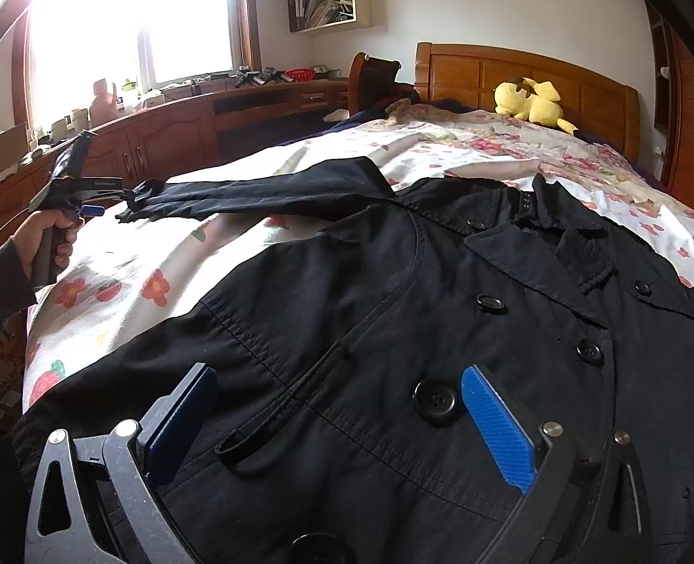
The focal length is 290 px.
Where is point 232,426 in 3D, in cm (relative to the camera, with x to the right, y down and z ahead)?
(-4.8, 6.1, 10.4)

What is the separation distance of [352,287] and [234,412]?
10.5cm

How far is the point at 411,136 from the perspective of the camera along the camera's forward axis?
68.5 cm

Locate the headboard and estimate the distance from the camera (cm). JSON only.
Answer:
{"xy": [471, 72], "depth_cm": 117.0}

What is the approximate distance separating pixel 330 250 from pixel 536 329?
0.526ft

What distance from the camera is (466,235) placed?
27.3 centimetres

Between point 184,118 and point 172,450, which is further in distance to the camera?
point 184,118

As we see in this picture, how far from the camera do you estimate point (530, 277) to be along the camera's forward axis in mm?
213

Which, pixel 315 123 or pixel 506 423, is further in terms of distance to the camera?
pixel 315 123

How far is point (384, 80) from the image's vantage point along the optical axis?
1089 millimetres

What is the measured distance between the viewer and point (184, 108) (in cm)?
78.9

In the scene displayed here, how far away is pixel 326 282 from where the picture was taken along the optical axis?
0.180 metres

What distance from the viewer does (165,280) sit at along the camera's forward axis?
0.203 metres

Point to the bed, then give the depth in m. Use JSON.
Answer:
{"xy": [109, 270], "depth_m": 0.224}

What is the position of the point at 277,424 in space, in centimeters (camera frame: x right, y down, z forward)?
(-2.9, 5.9, 10.8)

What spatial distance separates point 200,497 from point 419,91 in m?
1.833

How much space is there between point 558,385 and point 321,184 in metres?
0.295

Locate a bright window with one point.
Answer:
(128,30)

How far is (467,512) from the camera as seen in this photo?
0.075 m

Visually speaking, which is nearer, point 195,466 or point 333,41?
point 195,466
